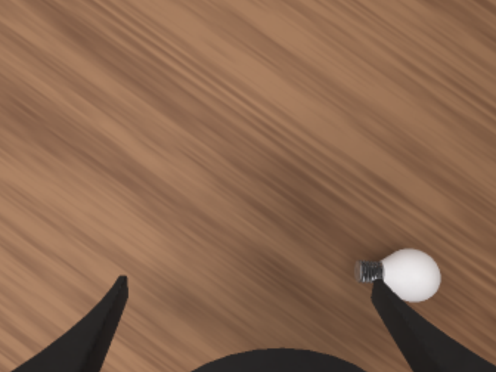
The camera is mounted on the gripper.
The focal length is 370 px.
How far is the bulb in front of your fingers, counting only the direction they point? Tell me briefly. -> About 3.3 centimeters, forward only.
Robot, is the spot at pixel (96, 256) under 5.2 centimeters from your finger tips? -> No.
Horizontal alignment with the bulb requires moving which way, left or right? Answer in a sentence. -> Pretty sure it's right.
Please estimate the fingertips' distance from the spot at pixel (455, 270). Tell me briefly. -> 13.2 centimeters from the fingertips.
